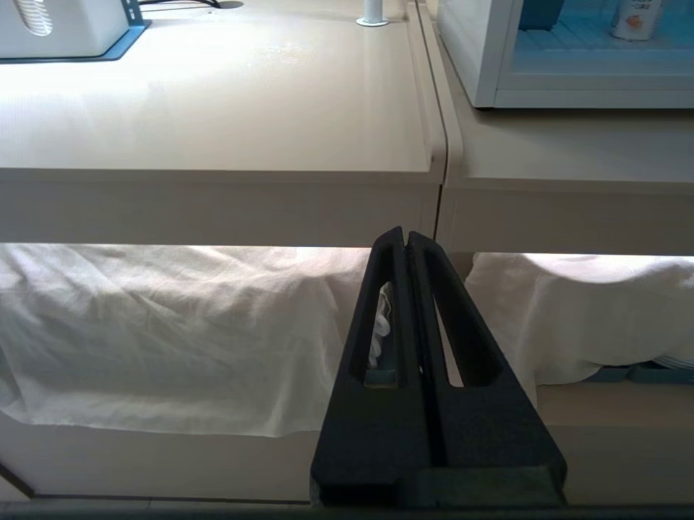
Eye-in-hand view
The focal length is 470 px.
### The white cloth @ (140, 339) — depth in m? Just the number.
0.810

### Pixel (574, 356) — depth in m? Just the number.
0.778

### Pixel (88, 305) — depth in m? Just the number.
0.806

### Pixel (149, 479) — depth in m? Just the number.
1.000

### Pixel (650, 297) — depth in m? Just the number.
0.718

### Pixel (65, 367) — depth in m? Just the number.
0.847

